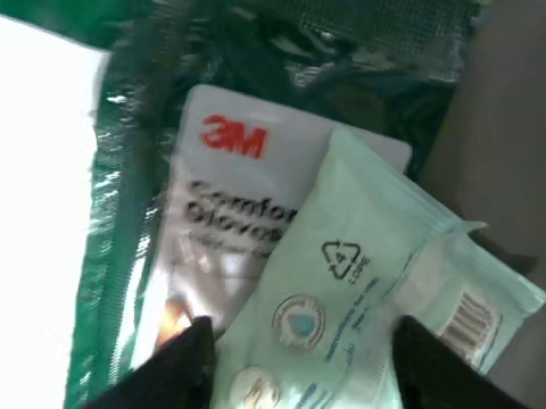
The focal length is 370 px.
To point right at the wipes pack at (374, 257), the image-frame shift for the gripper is up.
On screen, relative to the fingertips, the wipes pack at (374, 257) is higher.
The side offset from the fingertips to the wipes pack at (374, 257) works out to 2 centimeters to the right.
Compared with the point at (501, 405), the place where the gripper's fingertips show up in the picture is higher.
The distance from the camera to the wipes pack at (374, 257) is 9 centimeters.
